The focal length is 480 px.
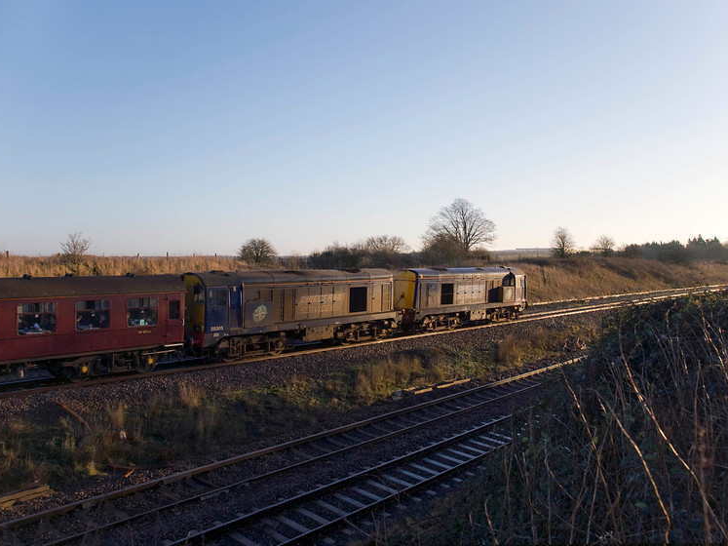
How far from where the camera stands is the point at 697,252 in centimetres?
6876

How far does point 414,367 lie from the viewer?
17.5 metres

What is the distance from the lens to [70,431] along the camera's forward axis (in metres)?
10.3

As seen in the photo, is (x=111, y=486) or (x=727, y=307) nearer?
(x=727, y=307)

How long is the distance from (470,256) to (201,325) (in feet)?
151

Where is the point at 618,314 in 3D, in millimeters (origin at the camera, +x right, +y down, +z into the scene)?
(4114, 674, 7885)

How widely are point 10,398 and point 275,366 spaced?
7.50m

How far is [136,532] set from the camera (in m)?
7.21

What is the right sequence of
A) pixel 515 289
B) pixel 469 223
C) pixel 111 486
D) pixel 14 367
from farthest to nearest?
pixel 469 223, pixel 515 289, pixel 14 367, pixel 111 486

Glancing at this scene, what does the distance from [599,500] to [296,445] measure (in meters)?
7.28

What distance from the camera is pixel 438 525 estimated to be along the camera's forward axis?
6.26 metres

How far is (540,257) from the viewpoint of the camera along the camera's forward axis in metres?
61.5

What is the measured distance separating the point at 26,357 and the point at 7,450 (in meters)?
4.63

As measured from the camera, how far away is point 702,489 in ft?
12.9

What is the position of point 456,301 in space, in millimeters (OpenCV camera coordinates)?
(4992, 1565, 26084)

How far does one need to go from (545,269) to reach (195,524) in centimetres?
4835

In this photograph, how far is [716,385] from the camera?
5580 mm

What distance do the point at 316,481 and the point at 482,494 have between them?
4164mm

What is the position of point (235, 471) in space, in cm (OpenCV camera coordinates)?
(-257, 395, 946)

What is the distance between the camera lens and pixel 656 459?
4.72m

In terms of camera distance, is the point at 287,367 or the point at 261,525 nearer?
the point at 261,525

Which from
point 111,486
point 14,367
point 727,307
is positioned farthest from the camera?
point 14,367

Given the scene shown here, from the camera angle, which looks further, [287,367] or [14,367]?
[287,367]
